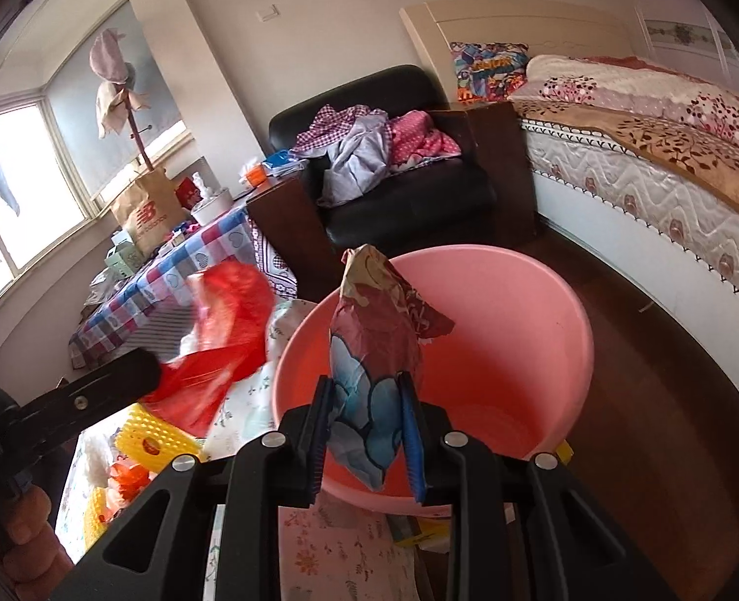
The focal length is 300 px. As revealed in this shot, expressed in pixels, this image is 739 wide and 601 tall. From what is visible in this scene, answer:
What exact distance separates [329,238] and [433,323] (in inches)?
31.54

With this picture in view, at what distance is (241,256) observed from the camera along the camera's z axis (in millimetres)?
959

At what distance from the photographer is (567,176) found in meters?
0.721

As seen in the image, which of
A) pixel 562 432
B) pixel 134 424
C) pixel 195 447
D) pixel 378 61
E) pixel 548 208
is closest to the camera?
pixel 562 432

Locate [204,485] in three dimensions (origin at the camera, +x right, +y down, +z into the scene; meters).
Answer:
(-0.043, 0.048, 0.060)

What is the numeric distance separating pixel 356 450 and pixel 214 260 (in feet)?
3.331

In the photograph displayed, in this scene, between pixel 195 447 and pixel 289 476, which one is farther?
pixel 195 447

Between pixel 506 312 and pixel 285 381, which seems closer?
pixel 285 381

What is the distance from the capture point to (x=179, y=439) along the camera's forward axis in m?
0.217

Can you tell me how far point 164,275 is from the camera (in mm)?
919

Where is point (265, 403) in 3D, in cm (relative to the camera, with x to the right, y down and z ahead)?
(-9.2, 9.1, 24.6)

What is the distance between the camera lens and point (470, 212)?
2.998 feet

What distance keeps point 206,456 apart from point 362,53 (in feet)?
5.485

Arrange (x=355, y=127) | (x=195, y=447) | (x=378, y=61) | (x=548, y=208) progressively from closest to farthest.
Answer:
(x=195, y=447), (x=548, y=208), (x=355, y=127), (x=378, y=61)

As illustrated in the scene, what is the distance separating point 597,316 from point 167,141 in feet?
6.946

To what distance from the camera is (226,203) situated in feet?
3.489

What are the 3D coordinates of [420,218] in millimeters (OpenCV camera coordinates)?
(157, -252, 902)

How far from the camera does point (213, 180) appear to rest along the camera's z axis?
4.732 feet

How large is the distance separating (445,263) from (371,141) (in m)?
0.843

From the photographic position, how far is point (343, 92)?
45.08 inches

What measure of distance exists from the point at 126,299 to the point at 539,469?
136.1 cm

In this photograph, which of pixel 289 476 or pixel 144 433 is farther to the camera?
pixel 144 433

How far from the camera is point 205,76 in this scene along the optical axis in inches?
40.03
